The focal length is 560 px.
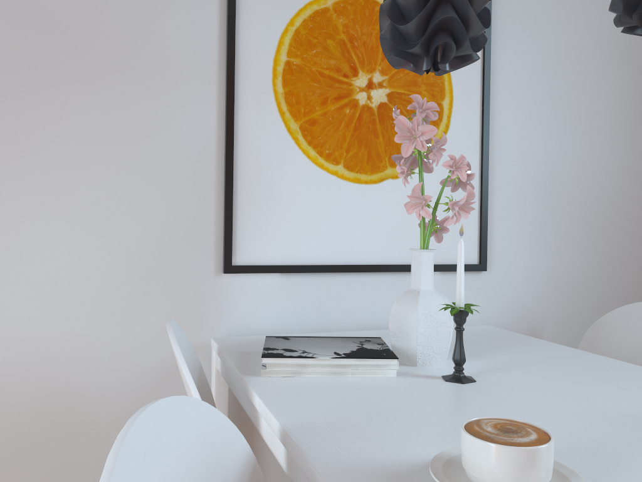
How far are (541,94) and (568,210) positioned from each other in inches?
15.0

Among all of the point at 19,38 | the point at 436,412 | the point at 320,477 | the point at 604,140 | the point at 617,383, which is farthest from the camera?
the point at 604,140

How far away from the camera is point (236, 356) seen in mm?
1206

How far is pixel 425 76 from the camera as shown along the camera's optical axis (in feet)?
5.31

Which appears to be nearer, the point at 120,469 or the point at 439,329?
the point at 120,469

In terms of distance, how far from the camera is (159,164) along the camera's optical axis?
1401 millimetres

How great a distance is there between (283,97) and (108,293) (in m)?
0.68

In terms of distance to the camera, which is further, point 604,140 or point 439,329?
point 604,140

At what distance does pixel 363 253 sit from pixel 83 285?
737mm

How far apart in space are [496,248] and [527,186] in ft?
0.75

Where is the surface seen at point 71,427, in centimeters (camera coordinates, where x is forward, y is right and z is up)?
(134, -56, -46)

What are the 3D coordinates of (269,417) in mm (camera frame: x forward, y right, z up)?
(845, -53, -278)

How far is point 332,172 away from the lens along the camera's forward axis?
5.03 ft

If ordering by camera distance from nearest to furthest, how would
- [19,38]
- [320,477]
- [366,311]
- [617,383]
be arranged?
[320,477]
[617,383]
[19,38]
[366,311]

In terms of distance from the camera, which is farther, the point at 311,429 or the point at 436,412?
the point at 436,412

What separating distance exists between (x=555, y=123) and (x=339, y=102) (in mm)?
743

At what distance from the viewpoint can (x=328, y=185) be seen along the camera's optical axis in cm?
153

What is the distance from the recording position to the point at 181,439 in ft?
1.98

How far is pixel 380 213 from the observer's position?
5.18 feet

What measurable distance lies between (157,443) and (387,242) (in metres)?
1.12

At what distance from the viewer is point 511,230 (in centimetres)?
173

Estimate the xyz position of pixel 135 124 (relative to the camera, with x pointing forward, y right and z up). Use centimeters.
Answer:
(138, -42, 27)

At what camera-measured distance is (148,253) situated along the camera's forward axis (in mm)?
1394
